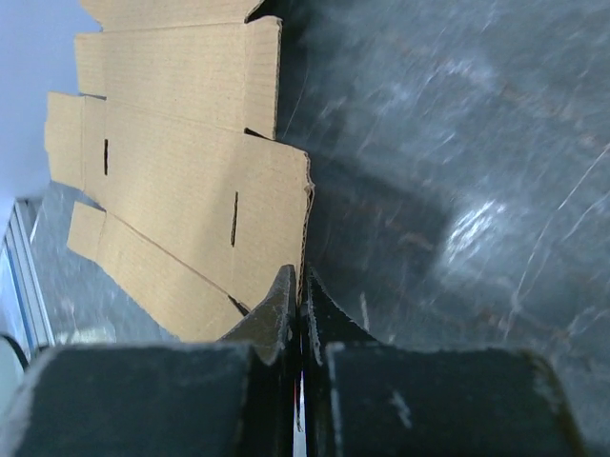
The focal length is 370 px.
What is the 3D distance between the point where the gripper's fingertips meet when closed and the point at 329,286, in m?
0.025

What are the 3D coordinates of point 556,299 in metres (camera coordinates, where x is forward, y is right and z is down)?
(0.115, 0.079, 0.022)

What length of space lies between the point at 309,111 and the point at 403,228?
7.3cm

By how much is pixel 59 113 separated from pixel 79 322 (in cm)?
20.3

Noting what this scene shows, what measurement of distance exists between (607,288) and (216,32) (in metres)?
0.207

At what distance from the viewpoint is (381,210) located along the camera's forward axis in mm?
153

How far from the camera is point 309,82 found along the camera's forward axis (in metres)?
0.177

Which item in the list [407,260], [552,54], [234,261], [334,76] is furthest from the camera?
[234,261]

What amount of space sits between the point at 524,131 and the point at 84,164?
1.138ft

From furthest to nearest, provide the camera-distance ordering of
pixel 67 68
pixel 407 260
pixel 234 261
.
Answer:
pixel 67 68
pixel 234 261
pixel 407 260

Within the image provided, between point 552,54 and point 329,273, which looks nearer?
point 552,54

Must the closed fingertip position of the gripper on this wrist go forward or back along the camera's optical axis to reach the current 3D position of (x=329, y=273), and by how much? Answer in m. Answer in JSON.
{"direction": "forward", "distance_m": 0.020}

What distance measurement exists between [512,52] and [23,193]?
0.575 m

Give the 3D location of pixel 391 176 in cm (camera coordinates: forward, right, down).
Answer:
(15.0, 3.5, -2.1)

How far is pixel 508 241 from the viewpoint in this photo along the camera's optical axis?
0.123 metres

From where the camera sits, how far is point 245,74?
188mm

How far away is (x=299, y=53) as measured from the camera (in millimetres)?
181

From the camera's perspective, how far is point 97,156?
315 mm

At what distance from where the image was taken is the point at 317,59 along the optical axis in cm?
17.4

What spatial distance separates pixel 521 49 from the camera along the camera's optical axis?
4.78 inches

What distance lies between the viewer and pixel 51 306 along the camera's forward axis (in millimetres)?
398

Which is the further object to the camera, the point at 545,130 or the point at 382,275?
the point at 382,275

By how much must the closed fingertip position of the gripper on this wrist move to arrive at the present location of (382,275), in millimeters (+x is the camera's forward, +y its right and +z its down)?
(3, 35, 1)

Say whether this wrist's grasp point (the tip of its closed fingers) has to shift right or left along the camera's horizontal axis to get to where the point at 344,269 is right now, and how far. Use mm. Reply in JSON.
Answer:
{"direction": "right", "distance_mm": 20}

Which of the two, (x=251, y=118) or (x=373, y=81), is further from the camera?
(x=251, y=118)

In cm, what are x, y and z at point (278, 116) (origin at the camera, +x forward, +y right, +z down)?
(18.9, -1.2, -5.7)

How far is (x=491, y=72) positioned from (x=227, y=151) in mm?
130
